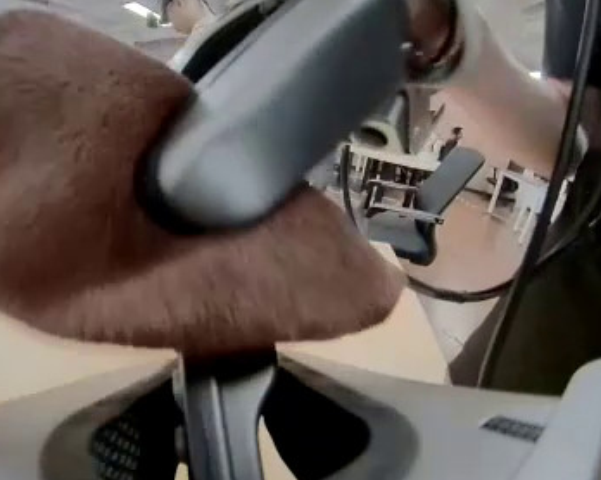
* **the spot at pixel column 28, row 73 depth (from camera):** 0.039 m
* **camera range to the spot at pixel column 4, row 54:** 0.033 m
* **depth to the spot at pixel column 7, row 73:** 0.035 m
